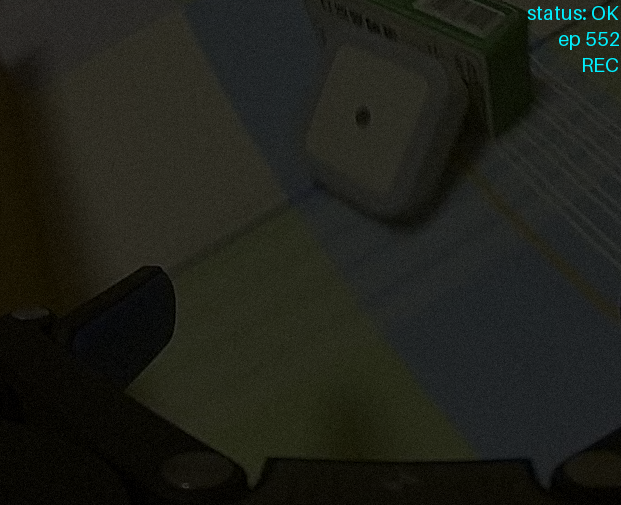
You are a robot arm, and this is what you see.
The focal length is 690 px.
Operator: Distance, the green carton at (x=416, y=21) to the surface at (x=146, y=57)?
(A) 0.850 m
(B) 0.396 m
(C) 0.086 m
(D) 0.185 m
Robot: D
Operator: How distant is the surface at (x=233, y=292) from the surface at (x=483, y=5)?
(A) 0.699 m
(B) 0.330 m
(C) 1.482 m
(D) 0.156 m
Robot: D
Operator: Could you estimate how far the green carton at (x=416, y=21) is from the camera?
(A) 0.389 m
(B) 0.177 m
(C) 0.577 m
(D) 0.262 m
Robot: D
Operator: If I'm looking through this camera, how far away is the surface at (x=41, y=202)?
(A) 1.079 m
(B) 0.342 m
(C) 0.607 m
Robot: B
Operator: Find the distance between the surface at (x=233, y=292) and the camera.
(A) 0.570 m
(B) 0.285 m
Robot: B
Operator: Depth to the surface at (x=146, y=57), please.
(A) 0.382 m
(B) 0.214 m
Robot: A
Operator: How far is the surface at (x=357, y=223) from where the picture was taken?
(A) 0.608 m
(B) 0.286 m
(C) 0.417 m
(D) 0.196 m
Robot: B
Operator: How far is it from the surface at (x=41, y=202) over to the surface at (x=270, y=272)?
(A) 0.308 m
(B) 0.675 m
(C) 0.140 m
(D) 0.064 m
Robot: C
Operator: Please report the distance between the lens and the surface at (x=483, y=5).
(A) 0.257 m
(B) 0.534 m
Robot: A
